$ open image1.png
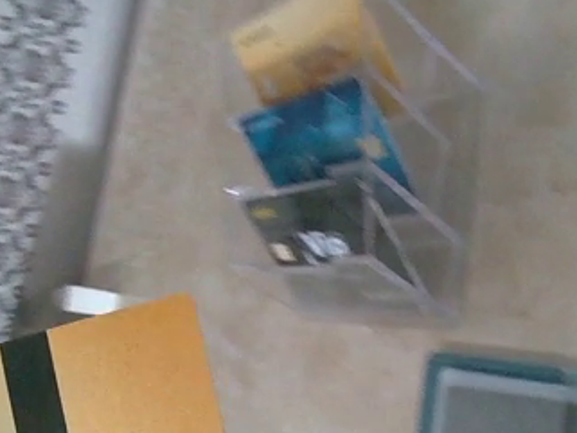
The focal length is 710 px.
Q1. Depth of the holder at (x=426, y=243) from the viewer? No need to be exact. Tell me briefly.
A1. Depth: 263 millimeters.

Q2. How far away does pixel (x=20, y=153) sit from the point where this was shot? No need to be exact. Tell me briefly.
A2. Around 675 millimeters.

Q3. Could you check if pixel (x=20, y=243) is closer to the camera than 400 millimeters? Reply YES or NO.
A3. NO

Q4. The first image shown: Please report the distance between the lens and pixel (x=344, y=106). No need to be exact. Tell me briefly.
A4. 263 millimeters, roughly.

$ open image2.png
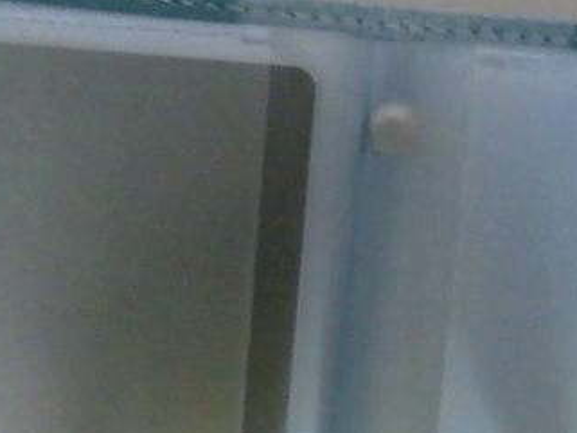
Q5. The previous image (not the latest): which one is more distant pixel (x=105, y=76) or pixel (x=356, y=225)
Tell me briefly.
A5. Pixel (x=105, y=76), it's more distant.

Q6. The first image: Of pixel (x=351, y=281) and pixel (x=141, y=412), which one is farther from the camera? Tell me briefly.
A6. Pixel (x=351, y=281), it's more distant.

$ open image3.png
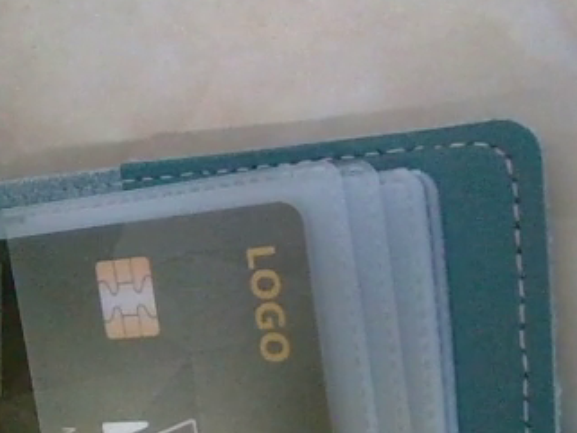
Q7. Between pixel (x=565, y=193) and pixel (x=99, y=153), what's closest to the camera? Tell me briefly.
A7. That's pixel (x=565, y=193).

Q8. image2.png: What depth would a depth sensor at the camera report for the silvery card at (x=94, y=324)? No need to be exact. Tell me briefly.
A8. It's about 97 millimeters away.

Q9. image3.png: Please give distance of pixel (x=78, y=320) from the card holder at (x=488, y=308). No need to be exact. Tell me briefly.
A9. Around 57 millimeters.

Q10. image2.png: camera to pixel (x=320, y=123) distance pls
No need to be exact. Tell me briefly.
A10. Maybe 88 millimeters.

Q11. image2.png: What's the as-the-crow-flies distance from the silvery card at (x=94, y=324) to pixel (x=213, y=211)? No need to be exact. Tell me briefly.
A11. approx 24 millimeters

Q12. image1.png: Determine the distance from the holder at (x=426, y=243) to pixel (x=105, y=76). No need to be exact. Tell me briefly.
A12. About 526 millimeters, straight-line.

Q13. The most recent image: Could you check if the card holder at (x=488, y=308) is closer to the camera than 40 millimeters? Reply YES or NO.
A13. NO

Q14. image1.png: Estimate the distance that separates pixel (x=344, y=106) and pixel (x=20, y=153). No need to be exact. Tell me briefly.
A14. 492 millimeters

